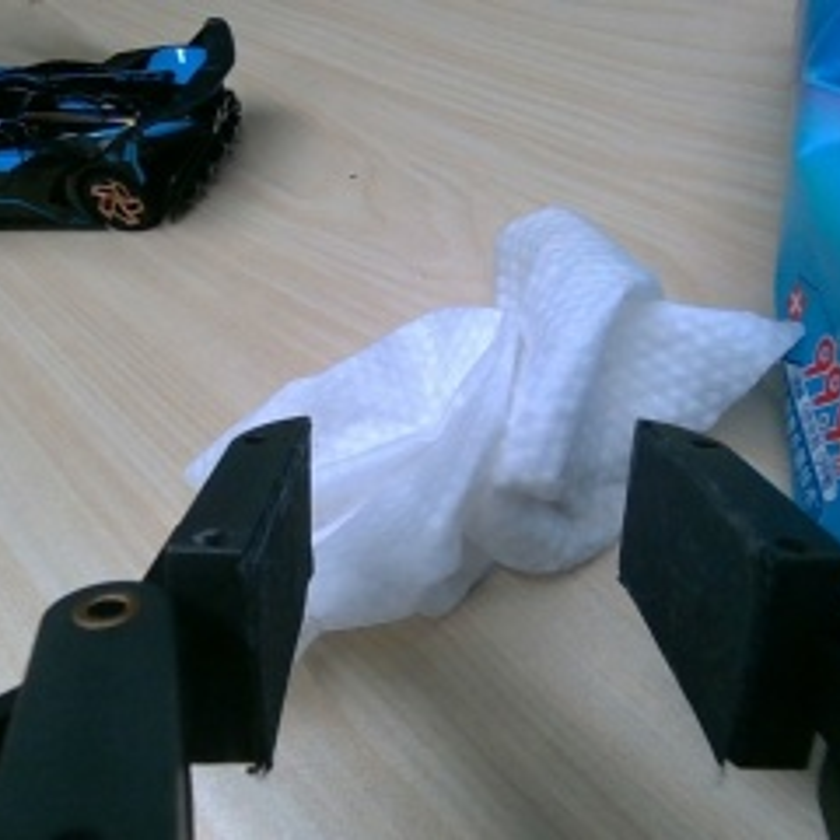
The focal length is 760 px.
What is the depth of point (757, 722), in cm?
7.1
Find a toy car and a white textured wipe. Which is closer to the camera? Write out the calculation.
Toy car: at (57, 145), depth ≈ 23.0 cm
White textured wipe: at (600, 341), depth ≈ 11.2 cm
Comparison: 11.2 < 23.0
Closer to the camera: white textured wipe
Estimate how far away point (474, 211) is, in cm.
21.4
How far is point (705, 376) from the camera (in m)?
0.127
